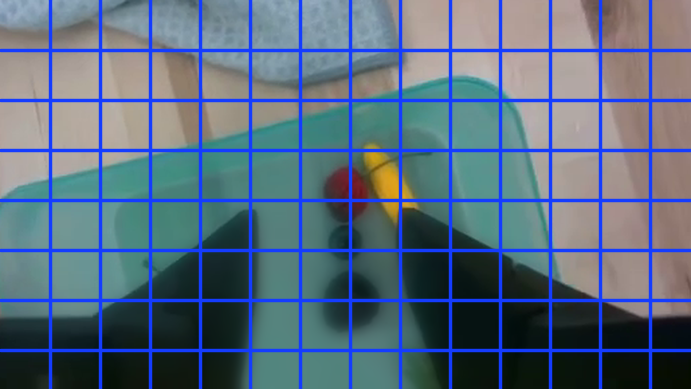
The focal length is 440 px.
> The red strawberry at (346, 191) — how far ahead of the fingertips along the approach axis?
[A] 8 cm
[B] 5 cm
[A] 8 cm
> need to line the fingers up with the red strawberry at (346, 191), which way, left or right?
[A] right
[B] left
[A] right
